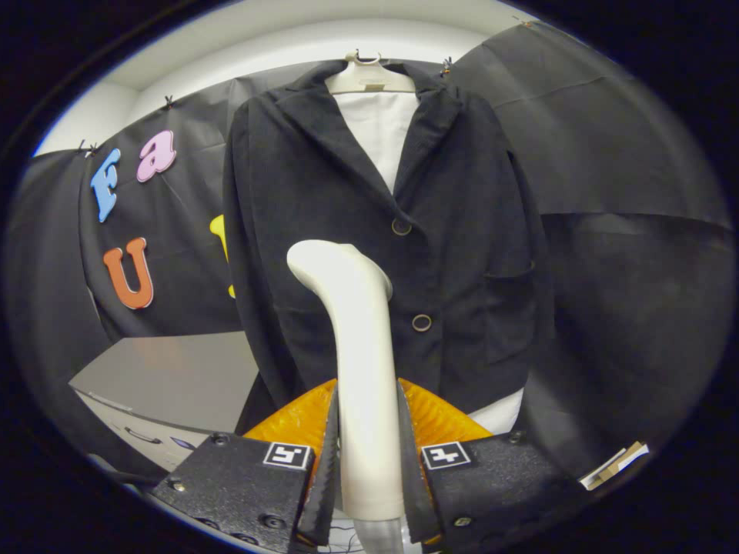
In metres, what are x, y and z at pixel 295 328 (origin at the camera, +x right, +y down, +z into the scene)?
(-0.084, 0.068, 0.269)

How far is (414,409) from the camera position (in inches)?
3.96

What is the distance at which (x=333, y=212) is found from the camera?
0.259 metres

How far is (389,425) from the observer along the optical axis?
0.317 feet

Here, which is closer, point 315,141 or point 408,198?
point 315,141

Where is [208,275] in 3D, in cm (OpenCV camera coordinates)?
(-52.8, -1.0, 69.1)

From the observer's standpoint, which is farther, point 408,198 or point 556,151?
point 556,151

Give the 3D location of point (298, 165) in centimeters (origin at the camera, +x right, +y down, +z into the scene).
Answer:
(-8.0, -14.5, 24.4)

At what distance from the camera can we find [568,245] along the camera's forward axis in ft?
1.493

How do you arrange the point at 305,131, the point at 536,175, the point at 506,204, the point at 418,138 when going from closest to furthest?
the point at 305,131
the point at 418,138
the point at 506,204
the point at 536,175

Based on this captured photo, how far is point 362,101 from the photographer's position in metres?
0.255

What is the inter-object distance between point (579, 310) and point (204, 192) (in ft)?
3.826

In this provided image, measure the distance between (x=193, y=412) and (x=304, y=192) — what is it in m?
0.354

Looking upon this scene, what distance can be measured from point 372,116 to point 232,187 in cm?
21.4

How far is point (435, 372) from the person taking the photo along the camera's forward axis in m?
0.298

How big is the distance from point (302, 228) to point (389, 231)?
9.5 cm

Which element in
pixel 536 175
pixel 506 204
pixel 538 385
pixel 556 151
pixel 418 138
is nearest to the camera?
pixel 418 138

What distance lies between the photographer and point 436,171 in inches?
10.95

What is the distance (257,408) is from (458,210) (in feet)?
1.321

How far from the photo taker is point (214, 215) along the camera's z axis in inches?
25.63

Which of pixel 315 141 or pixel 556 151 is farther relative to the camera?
pixel 556 151

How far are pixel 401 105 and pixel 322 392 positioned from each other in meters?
0.382

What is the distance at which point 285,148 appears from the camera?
9.40 inches
